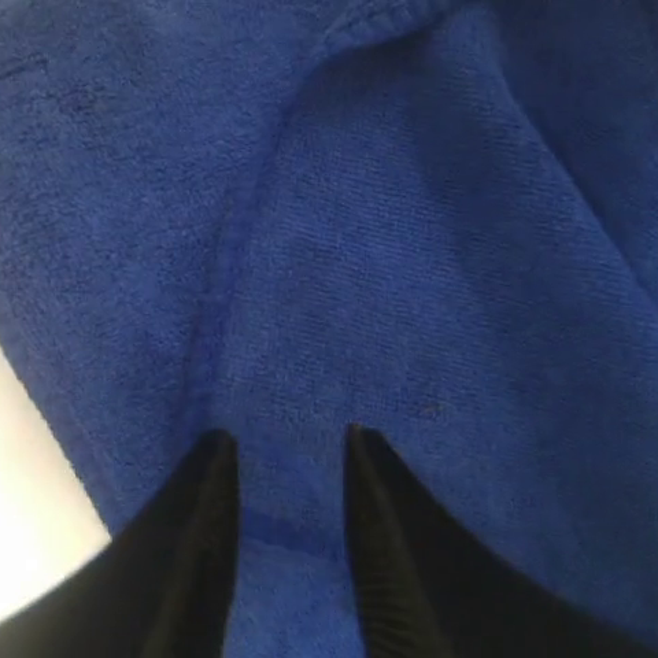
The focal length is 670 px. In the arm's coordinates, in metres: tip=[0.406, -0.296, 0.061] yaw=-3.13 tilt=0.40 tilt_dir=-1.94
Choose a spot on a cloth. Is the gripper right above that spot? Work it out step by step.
Cloth: pixel (278, 222)
Where the gripper would land: (269, 447)
Gap right in the picture ~ 0.002 m
Gap up in the picture ~ 0.048 m
Picture right, in the arm's axes = (cos(yaw), sin(yaw)) = (cos(-3.13), sin(-3.13)) = (-1.000, -0.012)
Picture up, in the arm's axes = (-sin(yaw), cos(yaw)) = (0.012, -1.000)
Move = gap right * picture right + gap up * picture up = 0.002 * (-1.000, -0.012) + 0.048 * (0.012, -1.000) = (-0.001, -0.048) m
Goal = tip + move = (0.406, -0.296) + (-0.001, -0.048) = (0.405, -0.344) m
Distance to move = sqrt((-0.001)**2 + (-0.048)**2) = 0.048 m
Lined up (within 0.02 m)? 0.048 >= 0.02, so no
